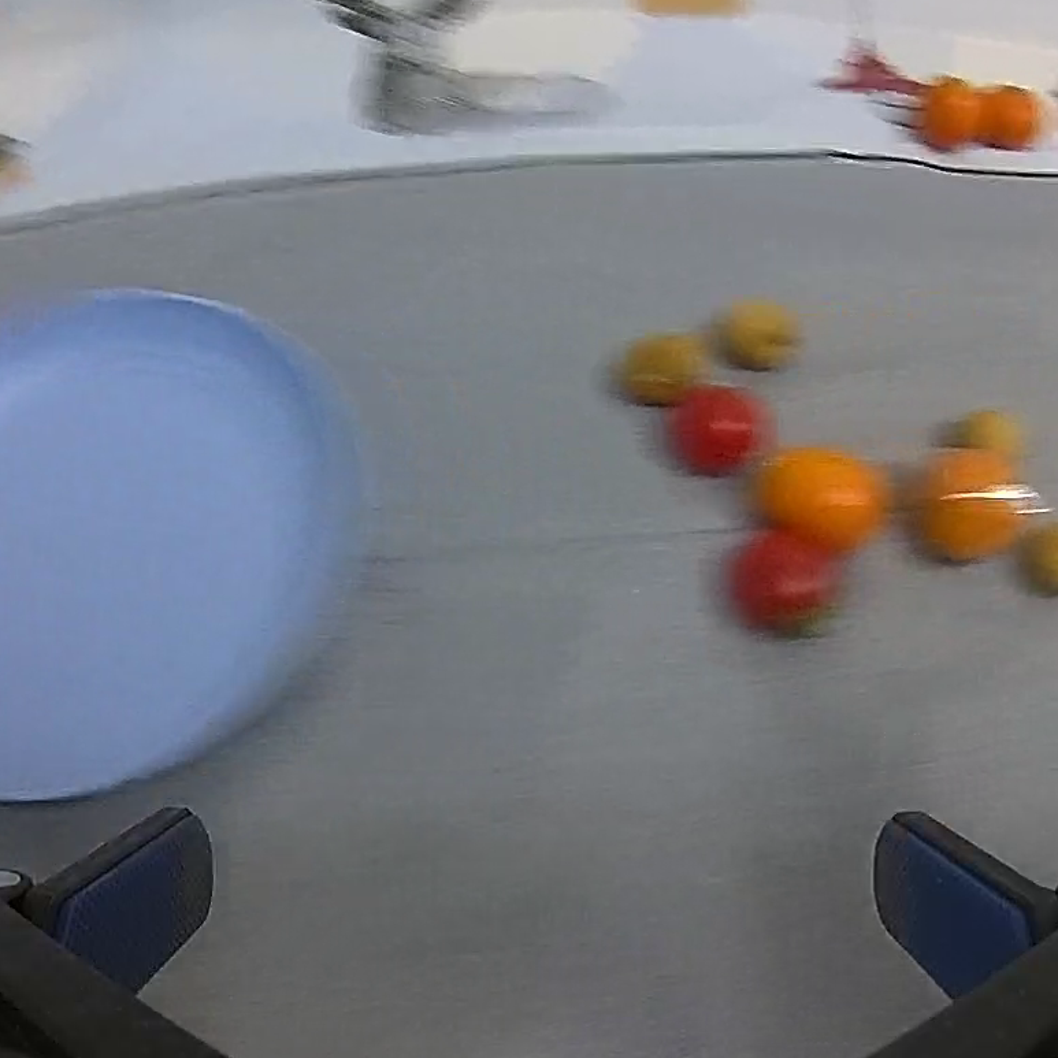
1.6 centimeters of clearance, enough for the red tomato at column 719, row 427?
[A] No
[B] Yes

[A] No

Tell me how far it is between the red tomato at column 719, row 427 and the small yellow fruit at column 659, row 366.
[A] 1.2 centimeters
[B] 2.1 centimeters
[C] 3.5 centimeters

[C] 3.5 centimeters

How much distance separates the camera from the red tomato at column 719, row 427?
[A] 33.7 centimeters
[B] 19.8 centimeters
[C] 57.2 centimeters

[A] 33.7 centimeters

Camera distance of the small yellow fruit at column 659, row 366?
[A] 35.4 centimeters
[B] 14.5 centimeters
[C] 9.3 centimeters
[D] 22.6 centimeters

[A] 35.4 centimeters

